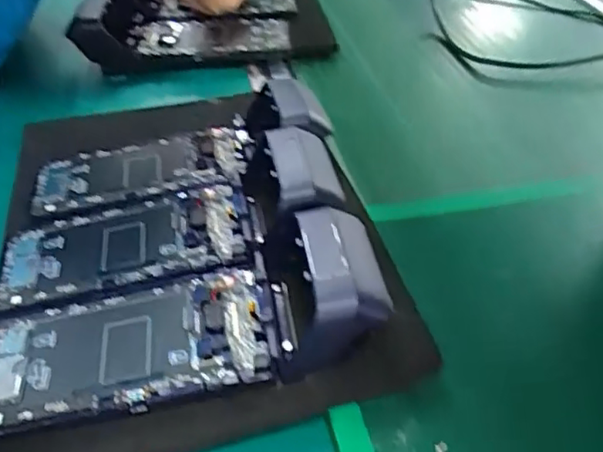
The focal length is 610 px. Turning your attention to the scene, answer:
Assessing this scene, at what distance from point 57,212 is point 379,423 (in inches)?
10.40

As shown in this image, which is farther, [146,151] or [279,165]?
[146,151]

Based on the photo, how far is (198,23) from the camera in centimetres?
64.2

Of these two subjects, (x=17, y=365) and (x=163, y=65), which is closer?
(x=17, y=365)

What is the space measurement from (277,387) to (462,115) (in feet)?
1.393

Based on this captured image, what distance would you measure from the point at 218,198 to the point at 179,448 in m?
0.165

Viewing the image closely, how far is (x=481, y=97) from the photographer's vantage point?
25.05 inches

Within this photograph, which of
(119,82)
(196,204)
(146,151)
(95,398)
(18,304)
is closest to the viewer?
(95,398)

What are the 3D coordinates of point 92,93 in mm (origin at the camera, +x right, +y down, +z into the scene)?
(-214, -136, 627)

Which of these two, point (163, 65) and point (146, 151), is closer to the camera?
point (146, 151)

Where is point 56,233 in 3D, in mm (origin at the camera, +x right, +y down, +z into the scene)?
(-166, 5, 413)

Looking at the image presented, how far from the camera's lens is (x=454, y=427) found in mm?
312

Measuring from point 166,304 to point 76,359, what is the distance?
2.23 inches

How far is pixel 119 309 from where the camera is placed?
1.170 feet

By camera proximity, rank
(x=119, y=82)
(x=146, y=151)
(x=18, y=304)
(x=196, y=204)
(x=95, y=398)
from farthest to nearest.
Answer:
(x=119, y=82) > (x=146, y=151) > (x=196, y=204) > (x=18, y=304) > (x=95, y=398)

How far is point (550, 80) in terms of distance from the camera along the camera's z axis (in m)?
0.638

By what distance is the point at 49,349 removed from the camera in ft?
1.115

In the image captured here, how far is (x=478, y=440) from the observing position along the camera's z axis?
0.313 meters

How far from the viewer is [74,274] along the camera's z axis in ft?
1.242

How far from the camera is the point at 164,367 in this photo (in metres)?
0.320

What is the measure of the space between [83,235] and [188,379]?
0.149 m

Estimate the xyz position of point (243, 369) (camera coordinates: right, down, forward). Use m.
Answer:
(-0.030, 0.074, 0.314)

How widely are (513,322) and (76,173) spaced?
327 millimetres
